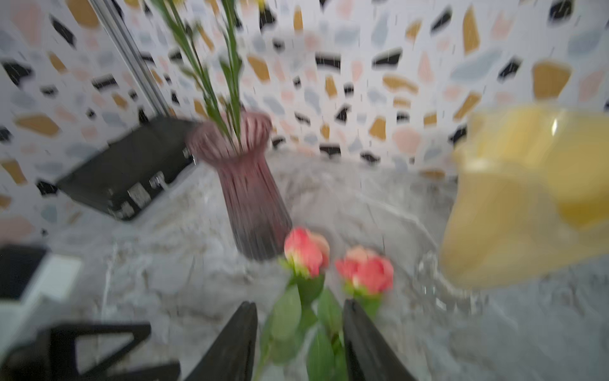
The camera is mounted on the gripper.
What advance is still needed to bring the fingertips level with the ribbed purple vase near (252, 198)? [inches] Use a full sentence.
Ignoring sideways offset, the ribbed purple vase near (252, 198) is ahead of the fingertips along the tool axis by 7.2 in.
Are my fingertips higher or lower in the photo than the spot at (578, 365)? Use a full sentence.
The fingertips are higher in the photo.
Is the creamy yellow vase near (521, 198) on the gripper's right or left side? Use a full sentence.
Relative to my fingers, the creamy yellow vase near (521, 198) is on my right.
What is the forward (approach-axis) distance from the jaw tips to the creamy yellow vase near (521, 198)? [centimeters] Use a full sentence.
The gripper's remaining advance to be level with the creamy yellow vase near (521, 198) is 6.6 cm.
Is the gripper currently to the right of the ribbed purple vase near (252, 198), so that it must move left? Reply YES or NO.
YES.
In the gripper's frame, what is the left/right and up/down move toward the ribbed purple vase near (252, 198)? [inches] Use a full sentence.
The in-plane displacement from the gripper axis to the ribbed purple vase near (252, 198) amounts to 2.6 in left and 1.9 in down.
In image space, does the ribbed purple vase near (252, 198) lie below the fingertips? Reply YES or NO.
NO.
